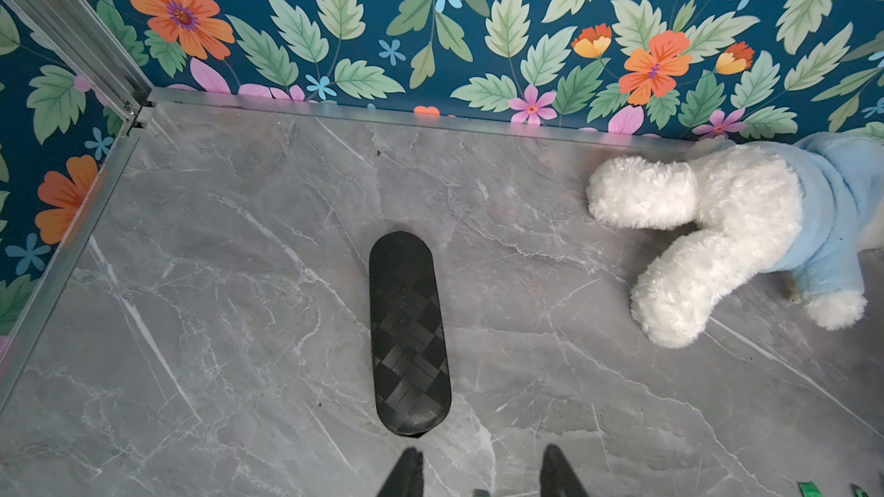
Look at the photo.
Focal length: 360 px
**Question:** Measure the width of the black woven oval case at pixel [405, 330] from the image. Use inches. Roughly is fine.
**Answer:** 2 inches

